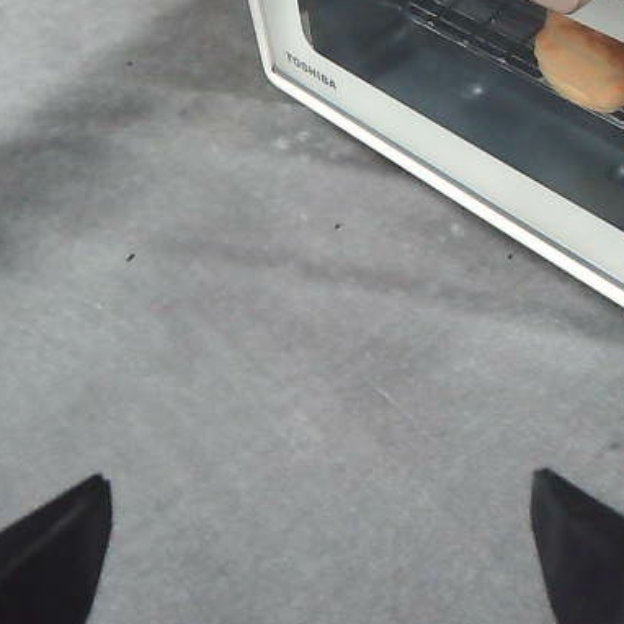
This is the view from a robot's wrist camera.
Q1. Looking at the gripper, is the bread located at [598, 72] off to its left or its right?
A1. Right.

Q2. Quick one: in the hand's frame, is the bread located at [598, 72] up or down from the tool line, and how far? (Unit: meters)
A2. Up by 0.057 m.

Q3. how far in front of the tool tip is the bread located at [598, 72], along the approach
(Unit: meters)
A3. Approx. 0.212 m.

